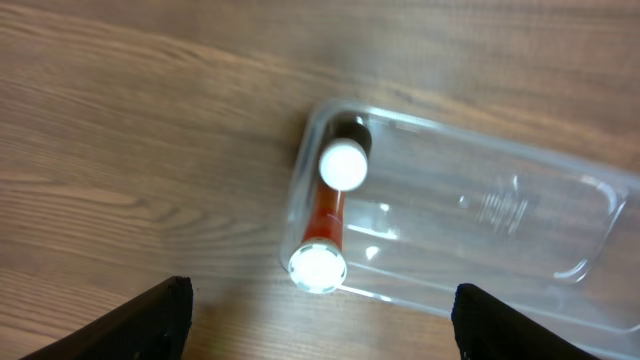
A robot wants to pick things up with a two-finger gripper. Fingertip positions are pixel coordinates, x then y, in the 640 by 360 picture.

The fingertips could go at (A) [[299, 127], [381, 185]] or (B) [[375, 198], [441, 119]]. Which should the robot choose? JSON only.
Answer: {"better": "A", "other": "misses"}

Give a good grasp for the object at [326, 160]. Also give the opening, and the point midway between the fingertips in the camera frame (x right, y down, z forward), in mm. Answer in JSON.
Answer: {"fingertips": [[311, 132], [377, 171]], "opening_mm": 53, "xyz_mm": [15, -20, 224]}

